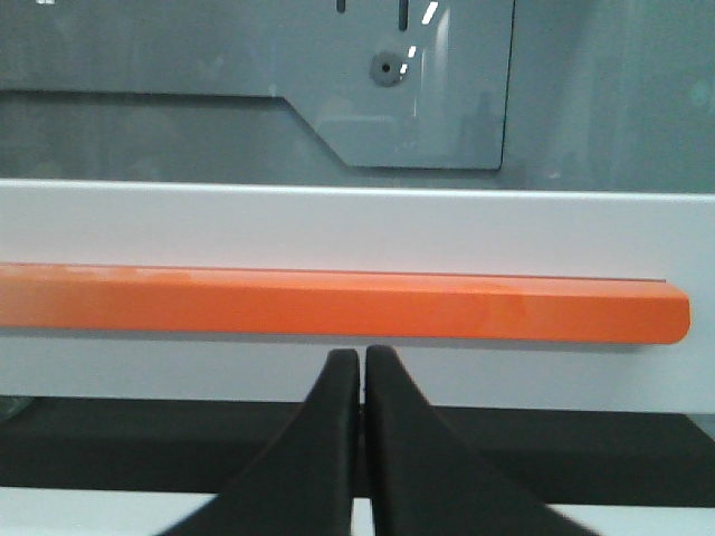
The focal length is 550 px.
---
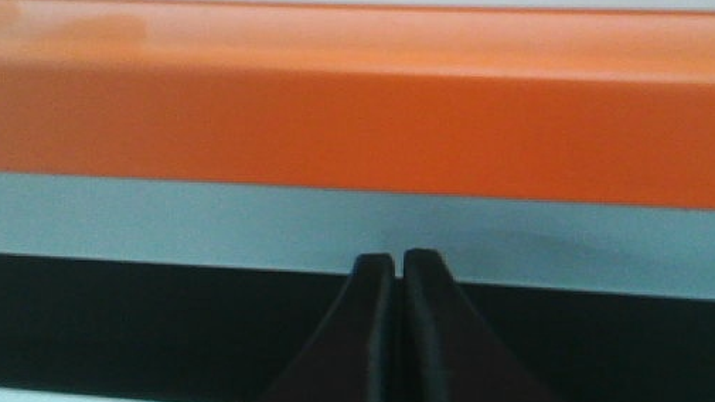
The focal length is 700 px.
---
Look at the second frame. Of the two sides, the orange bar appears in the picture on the right.
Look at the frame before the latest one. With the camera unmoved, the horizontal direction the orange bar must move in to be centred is right.
